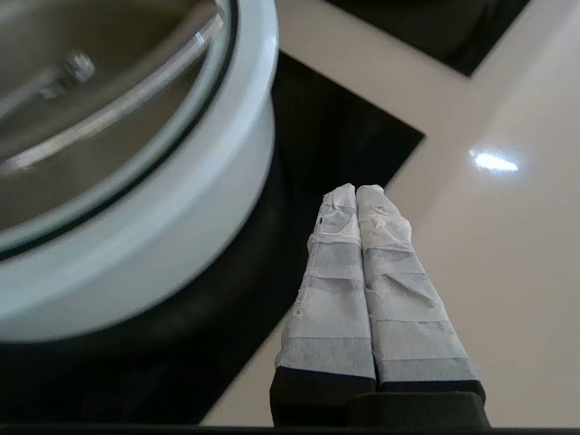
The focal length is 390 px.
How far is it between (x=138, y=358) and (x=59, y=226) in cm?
12.7

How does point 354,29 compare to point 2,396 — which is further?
point 354,29

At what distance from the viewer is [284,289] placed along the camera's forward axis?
0.946 feet

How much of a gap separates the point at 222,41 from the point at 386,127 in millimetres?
173

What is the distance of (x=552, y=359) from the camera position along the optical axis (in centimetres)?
25.8

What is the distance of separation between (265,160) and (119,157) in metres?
0.125

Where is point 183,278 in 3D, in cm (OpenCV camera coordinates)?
(-7.5, 4.4, 28.3)

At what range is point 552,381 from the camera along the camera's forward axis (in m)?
0.252

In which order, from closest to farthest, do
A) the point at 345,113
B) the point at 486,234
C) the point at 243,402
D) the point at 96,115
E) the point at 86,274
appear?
the point at 96,115, the point at 86,274, the point at 243,402, the point at 486,234, the point at 345,113

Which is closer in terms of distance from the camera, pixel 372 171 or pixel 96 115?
pixel 96 115

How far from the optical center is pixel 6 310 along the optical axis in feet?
0.572

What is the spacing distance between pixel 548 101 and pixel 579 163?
7.2 cm

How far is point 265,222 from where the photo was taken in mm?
312

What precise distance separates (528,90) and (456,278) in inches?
8.55

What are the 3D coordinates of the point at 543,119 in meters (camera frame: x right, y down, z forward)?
(0.242, -0.093, 0.353)

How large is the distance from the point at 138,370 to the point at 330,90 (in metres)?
0.279

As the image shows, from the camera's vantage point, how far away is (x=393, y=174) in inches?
12.80

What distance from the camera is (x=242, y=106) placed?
210 mm

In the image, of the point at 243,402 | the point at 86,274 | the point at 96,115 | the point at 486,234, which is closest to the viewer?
the point at 96,115

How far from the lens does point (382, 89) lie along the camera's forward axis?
0.365m

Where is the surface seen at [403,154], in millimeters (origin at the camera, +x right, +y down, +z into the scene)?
(99, -55, 333)

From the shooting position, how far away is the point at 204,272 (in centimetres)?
29.5
